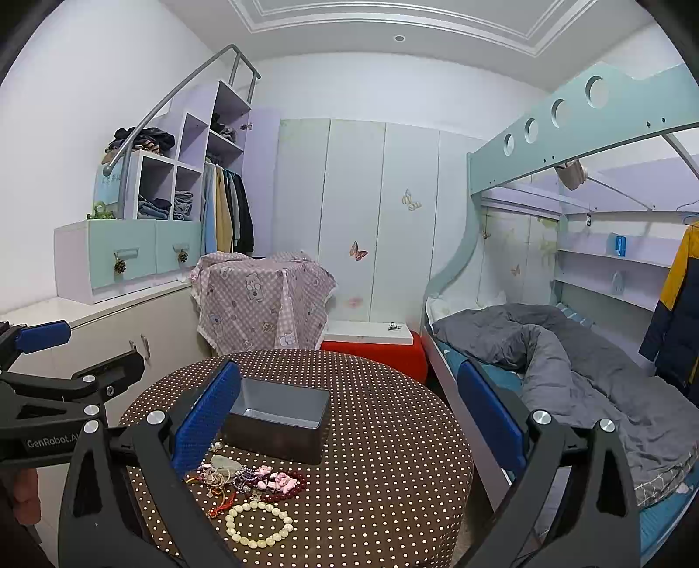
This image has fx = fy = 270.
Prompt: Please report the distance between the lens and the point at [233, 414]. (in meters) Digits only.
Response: 0.290

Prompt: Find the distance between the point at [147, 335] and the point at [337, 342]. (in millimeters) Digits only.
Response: 1077

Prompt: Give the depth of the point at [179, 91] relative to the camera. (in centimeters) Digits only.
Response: 111.5

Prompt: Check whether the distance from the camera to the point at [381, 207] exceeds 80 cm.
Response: yes

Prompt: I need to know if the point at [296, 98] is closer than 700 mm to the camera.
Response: no

